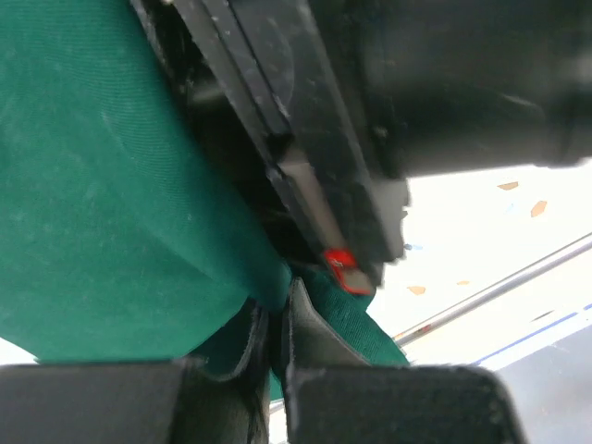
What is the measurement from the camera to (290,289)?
13.0 centimetres

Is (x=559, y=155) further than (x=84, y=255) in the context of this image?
No

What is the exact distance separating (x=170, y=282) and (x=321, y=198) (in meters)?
0.122

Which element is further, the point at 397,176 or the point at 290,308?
the point at 290,308

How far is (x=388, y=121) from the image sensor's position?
0.068 metres

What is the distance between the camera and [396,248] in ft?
0.289

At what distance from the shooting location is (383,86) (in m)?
0.063

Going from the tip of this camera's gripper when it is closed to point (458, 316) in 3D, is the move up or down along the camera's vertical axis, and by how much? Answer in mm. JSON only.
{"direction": "down", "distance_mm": 54}

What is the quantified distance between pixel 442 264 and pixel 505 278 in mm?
68

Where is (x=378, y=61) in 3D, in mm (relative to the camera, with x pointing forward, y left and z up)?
(61, -13, 28)

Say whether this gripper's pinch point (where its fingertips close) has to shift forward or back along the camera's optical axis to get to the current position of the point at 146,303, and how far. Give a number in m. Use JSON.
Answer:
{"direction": "forward", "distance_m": 0.039}

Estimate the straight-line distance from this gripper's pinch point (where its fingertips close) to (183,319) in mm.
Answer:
73

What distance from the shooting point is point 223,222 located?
11.4 centimetres

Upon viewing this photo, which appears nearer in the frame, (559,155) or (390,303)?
(559,155)

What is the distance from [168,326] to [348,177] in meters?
0.162

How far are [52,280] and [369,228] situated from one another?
17.7cm

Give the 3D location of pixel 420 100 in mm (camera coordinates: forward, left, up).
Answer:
(63, -21, 22)

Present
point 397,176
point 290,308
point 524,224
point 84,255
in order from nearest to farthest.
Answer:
point 397,176
point 290,308
point 84,255
point 524,224

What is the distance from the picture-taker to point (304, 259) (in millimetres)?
124

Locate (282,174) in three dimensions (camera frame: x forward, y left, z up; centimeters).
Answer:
(8.0, 0.4, 1.1)

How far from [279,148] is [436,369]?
0.058 m

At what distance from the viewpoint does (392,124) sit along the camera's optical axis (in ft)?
0.223

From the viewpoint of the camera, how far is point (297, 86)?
0.060m

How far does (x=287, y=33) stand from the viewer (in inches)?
2.12

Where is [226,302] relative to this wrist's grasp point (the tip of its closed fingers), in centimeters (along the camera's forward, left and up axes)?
(2.7, 2.9, -1.3)

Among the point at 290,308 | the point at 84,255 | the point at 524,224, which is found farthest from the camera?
the point at 524,224

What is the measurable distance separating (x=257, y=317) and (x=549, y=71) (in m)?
0.085
